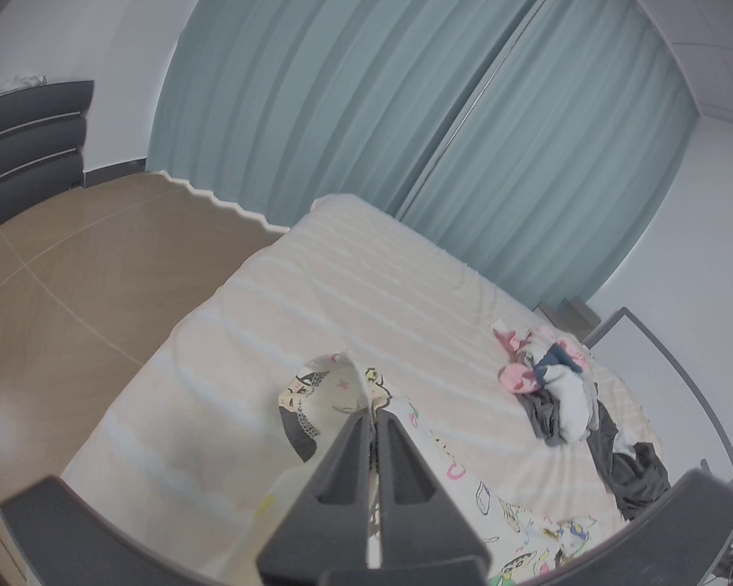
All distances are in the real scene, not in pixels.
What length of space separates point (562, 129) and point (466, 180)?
671mm

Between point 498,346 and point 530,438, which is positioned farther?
point 498,346

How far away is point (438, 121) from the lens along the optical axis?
3.085 ft

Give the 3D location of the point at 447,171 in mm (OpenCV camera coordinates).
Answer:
(417, -627, 1073)

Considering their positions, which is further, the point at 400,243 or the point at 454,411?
the point at 400,243

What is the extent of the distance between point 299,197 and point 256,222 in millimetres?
312

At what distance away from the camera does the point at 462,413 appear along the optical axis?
29.4cm

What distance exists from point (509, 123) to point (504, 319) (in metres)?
1.004

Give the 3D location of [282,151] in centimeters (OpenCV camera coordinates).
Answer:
(-44.8, -75.3, 108.3)

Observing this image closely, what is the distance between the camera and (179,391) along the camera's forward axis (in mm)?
158

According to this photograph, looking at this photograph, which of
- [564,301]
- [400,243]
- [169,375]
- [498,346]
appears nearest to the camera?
[169,375]

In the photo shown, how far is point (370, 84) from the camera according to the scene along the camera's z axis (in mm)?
874

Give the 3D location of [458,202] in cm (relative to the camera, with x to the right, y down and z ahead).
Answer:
(49.9, -49.1, 116.2)

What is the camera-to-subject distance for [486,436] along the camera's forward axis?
278mm

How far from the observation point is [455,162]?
1.043 meters

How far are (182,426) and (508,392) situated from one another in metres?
0.506

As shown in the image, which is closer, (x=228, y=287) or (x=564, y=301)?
(x=228, y=287)

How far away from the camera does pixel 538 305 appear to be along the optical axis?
59.91 inches

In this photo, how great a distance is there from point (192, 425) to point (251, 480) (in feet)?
0.209

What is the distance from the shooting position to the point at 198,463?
0.125 m

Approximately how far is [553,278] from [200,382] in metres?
1.924

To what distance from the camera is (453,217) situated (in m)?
1.212

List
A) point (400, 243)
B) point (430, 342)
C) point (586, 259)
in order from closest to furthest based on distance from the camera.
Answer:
1. point (430, 342)
2. point (400, 243)
3. point (586, 259)
